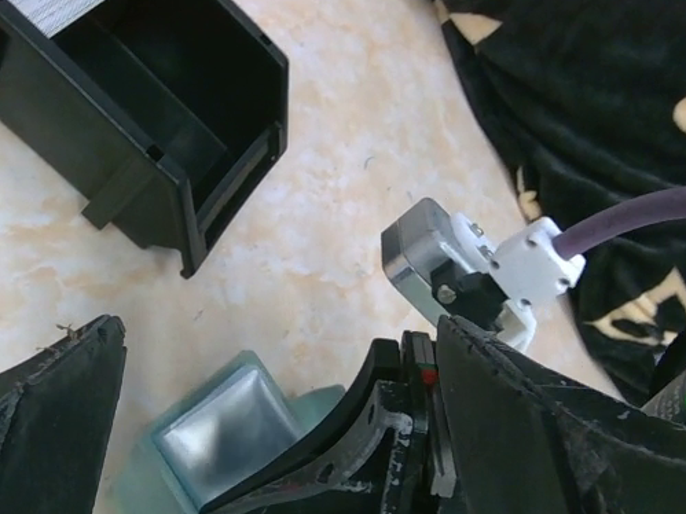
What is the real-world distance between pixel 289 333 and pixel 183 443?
10.0cm

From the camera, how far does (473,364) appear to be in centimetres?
12.3

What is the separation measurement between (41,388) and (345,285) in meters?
0.325

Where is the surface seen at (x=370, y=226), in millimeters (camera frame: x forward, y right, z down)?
(454, 19, -23)

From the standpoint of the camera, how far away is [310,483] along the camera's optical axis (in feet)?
0.739

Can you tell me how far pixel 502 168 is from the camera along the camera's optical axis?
622 millimetres

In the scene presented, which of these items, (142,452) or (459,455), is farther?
(142,452)

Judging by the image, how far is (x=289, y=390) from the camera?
1.157ft

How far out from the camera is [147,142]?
0.816 ft

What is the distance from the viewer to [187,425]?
0.296m

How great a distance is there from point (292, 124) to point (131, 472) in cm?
26.4

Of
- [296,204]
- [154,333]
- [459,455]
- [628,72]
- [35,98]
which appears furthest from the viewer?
[628,72]

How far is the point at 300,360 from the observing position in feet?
1.200

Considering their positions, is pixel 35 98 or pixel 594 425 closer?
pixel 594 425

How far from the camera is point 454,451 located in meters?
0.137

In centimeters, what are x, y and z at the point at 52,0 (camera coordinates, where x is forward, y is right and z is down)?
(26.4, -13.6, -12.1)

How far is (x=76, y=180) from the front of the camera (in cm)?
29.4

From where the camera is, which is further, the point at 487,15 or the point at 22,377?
the point at 487,15

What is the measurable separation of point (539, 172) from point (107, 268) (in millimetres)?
445

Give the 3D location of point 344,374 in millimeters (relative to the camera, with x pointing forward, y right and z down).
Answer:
(386, 0, 76)

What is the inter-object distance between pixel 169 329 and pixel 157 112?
136 millimetres

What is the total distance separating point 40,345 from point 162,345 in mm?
63

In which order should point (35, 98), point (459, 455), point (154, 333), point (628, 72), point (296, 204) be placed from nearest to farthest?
point (459, 455), point (35, 98), point (154, 333), point (296, 204), point (628, 72)
